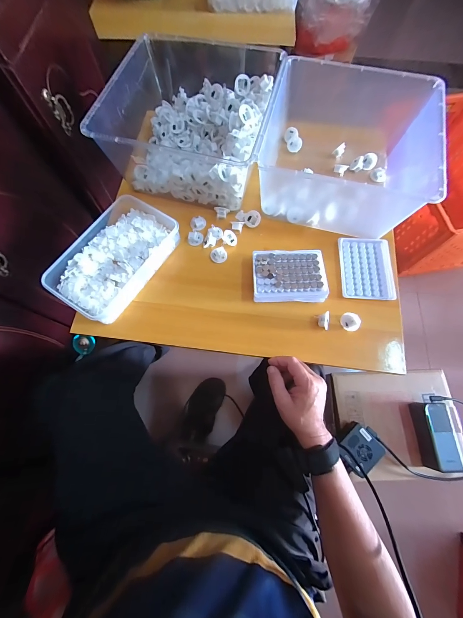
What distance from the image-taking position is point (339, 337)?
0.47 m

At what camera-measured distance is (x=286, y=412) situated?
39.6cm

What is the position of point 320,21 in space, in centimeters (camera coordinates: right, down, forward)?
(30.7, -98.8, 88.5)

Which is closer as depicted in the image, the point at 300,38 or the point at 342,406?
the point at 342,406

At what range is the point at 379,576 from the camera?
0.31 metres

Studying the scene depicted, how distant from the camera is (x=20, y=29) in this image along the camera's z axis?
0.45 m

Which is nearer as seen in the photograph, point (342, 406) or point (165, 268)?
point (165, 268)

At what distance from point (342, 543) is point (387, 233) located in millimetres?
512

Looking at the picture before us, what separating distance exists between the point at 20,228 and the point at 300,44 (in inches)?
46.29

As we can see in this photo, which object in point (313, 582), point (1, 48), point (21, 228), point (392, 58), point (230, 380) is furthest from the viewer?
point (392, 58)

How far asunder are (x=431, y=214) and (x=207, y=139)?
0.73 meters

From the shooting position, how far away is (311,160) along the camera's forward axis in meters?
0.58

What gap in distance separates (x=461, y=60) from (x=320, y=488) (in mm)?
2085

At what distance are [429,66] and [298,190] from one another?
161.6 centimetres

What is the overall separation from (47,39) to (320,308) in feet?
2.48

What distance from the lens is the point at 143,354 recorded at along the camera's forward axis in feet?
2.47

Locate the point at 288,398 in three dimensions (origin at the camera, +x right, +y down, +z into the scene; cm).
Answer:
(8.8, 13.8, 39.7)

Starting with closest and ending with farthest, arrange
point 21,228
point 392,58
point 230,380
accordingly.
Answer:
point 21,228, point 230,380, point 392,58

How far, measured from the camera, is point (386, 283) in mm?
486

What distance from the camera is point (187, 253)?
1.710 feet

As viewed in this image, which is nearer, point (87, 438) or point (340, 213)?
point (87, 438)

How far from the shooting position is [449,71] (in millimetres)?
1368

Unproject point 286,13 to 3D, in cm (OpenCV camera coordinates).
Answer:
(15.0, -80.0, 69.6)
